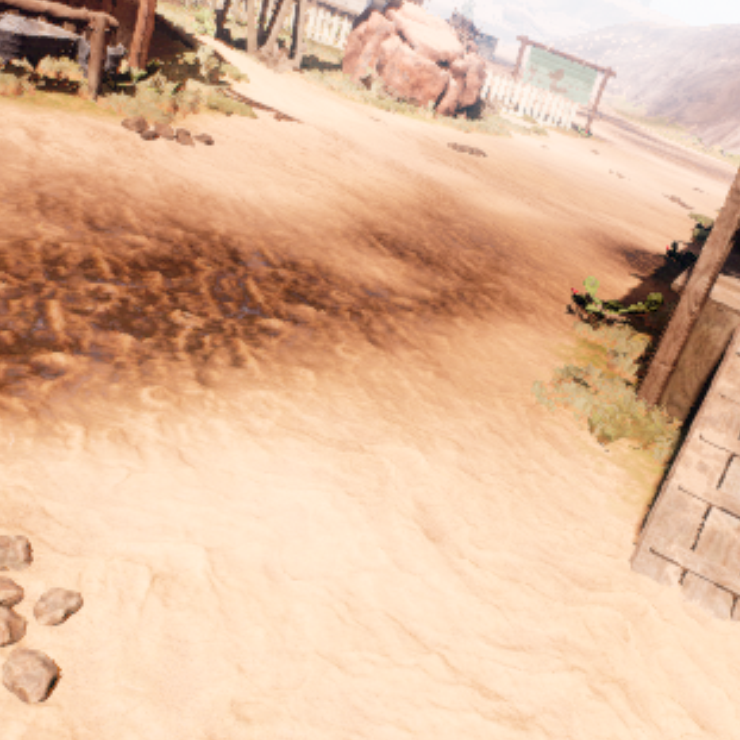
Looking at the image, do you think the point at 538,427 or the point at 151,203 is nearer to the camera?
the point at 538,427

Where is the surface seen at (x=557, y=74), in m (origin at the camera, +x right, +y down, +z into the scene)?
(6.38, -9.85, 25.00)

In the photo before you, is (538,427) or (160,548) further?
(538,427)

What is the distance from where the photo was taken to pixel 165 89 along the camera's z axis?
1031 cm

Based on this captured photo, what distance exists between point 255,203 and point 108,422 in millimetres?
4197

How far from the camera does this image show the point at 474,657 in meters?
2.88

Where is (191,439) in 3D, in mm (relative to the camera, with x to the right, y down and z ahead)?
(-799, 331, 3808)

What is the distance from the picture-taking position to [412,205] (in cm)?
932

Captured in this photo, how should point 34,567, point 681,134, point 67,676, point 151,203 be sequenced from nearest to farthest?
1. point 67,676
2. point 34,567
3. point 151,203
4. point 681,134

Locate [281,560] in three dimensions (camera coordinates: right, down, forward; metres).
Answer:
(-0.33, 0.77, 3.19)

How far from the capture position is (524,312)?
678cm

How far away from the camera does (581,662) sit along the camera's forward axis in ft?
9.79

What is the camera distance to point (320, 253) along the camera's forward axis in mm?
6788

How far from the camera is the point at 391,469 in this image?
3.93m

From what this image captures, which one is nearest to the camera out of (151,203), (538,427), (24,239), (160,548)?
(160,548)

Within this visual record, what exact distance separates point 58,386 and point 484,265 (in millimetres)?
4880

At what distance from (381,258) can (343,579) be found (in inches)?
174

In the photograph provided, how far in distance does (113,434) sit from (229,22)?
64.4 ft

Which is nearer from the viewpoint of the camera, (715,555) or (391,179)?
(715,555)

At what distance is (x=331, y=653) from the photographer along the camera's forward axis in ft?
9.16

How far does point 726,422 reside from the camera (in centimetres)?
432

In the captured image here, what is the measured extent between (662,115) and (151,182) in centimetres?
6066

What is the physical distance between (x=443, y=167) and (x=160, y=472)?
966 cm
